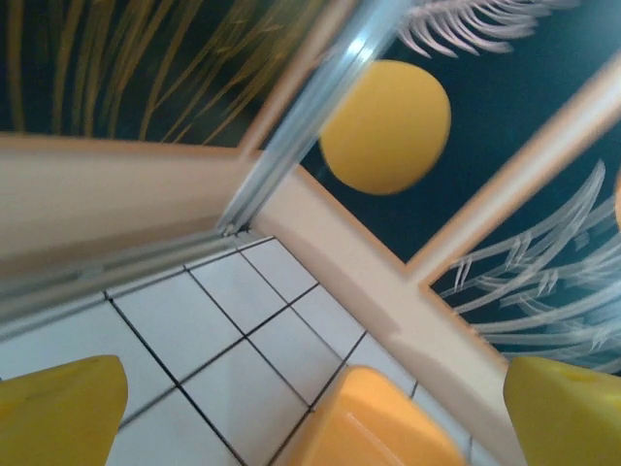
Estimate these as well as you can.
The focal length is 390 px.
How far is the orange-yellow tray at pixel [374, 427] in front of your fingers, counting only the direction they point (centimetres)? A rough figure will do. Approx. 20cm
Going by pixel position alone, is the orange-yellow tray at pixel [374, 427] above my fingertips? No
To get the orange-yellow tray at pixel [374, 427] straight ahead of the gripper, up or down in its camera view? Down
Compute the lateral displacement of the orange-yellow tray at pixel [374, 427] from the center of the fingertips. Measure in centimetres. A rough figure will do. 7cm right
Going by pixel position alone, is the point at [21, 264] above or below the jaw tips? Above
